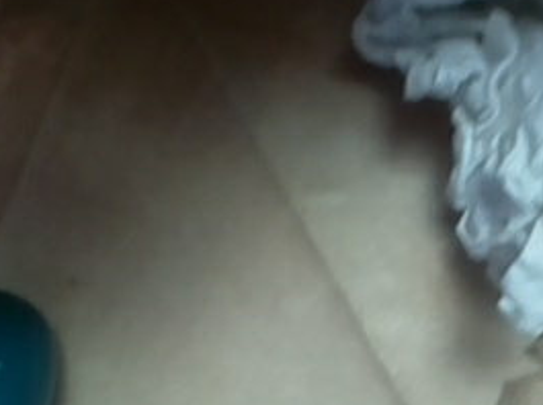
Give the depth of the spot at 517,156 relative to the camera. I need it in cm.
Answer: 11.8 cm.
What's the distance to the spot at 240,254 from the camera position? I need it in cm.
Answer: 12.9 cm.
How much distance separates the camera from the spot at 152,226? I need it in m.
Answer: 0.132 m.
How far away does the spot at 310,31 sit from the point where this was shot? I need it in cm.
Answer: 14.5 cm.
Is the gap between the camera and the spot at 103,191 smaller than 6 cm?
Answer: Nope.
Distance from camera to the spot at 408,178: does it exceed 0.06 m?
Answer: Yep.
